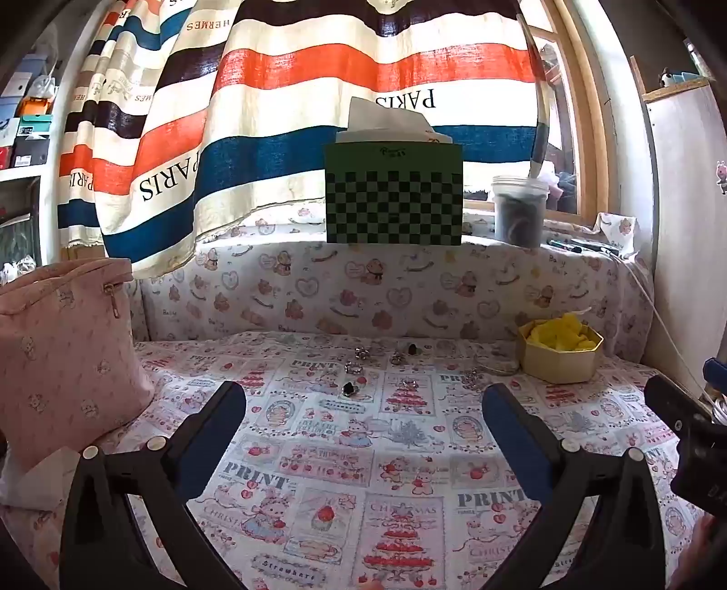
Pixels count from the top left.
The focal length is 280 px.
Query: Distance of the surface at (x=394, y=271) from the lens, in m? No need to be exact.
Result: About 0.37 meters from the camera.
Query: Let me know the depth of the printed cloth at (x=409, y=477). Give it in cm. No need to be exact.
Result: 17 centimeters or so.
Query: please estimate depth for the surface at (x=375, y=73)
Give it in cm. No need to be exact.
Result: It's 36 centimeters away.
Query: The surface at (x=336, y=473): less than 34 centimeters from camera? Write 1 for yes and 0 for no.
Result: 1
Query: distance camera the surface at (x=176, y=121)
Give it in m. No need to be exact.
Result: I'd estimate 0.29 meters.
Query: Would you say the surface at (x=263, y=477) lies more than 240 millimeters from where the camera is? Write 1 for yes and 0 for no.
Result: 0
